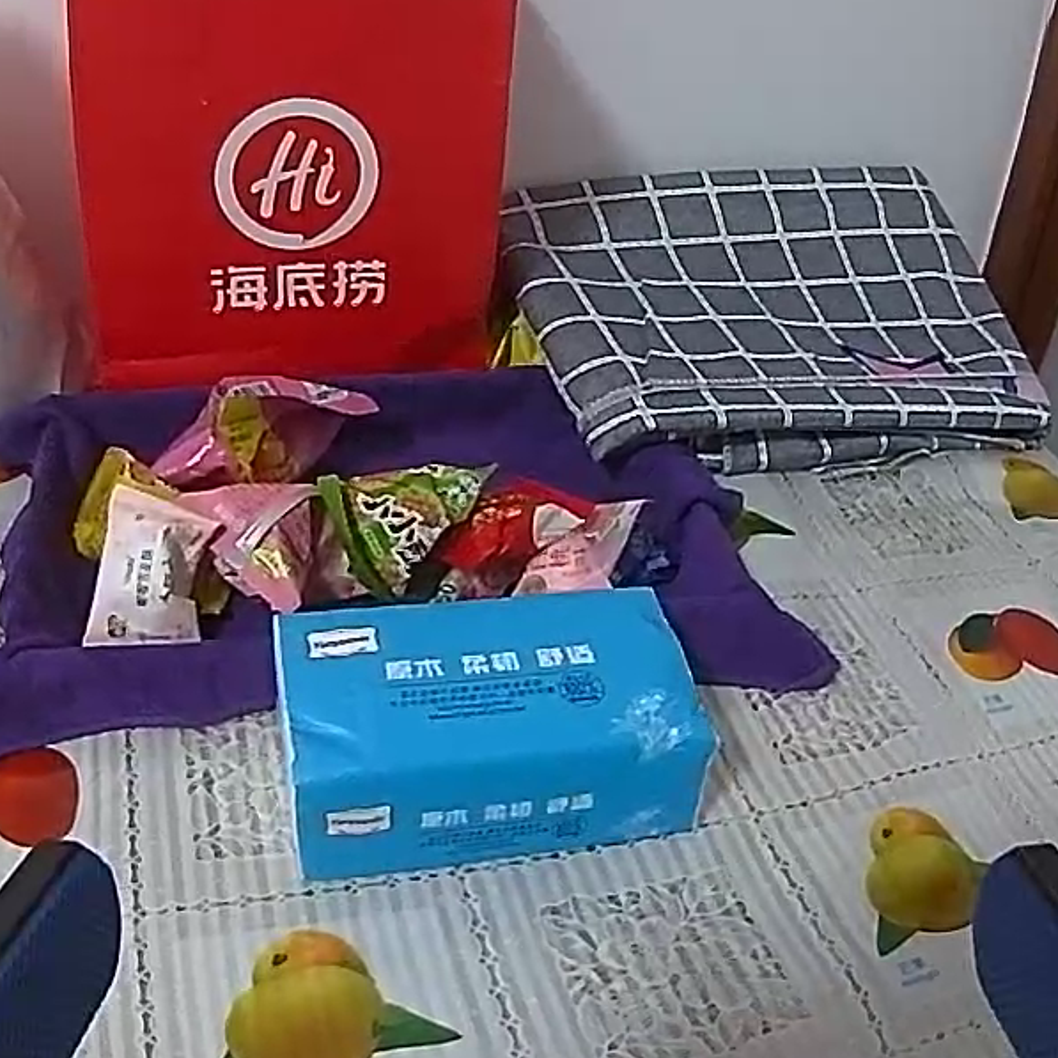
**Question:** A scanner reads this picture one horizontal line at a time, beginning with the bottom line. Which of the snack packets @ [353, 525] or the blue tissue pack does it reach first? Format: JSON
**Answer:** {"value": "the blue tissue pack"}

**Question:** Suppose the lens faces north horizontally: is the purple cloth @ [68, 683] more to the west or east of the image centre? Format: JSON
**Answer:** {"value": "west"}

**Question:** If your eyes travel down the frame, which of the snack packets @ [353, 525] or the blue tissue pack is the final one they meet? Format: JSON
**Answer:** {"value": "the blue tissue pack"}

